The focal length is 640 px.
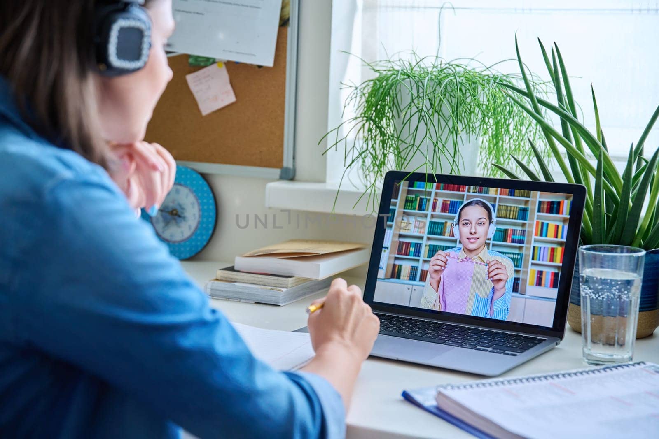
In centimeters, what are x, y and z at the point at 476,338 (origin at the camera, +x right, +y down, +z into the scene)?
(21, 17, 92)

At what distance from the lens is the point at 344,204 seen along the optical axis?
1376 mm

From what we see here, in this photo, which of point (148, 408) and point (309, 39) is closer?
point (148, 408)

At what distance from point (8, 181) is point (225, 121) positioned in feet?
3.69

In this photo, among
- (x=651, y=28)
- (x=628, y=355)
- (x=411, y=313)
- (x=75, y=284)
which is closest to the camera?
(x=75, y=284)

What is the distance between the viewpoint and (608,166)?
1.01 meters

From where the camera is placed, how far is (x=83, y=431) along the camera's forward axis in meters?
0.50

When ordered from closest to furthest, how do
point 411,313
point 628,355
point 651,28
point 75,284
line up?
point 75,284 → point 628,355 → point 411,313 → point 651,28

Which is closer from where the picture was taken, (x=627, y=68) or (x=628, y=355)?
(x=628, y=355)

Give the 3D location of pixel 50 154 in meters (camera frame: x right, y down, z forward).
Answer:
(-0.20, -0.05, 0.46)

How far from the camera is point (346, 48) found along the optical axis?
1.46 meters

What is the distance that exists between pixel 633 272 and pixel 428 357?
0.97ft

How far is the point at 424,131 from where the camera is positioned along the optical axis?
122cm

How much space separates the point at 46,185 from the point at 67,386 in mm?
162

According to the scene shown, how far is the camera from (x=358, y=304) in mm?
804

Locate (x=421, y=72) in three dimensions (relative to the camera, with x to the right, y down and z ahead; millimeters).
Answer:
(171, -273, 1187)

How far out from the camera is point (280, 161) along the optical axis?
1515 millimetres

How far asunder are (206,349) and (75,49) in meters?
0.26

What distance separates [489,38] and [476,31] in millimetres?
33

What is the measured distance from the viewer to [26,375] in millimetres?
476

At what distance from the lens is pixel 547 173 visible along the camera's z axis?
1058mm

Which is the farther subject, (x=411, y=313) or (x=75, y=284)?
(x=411, y=313)
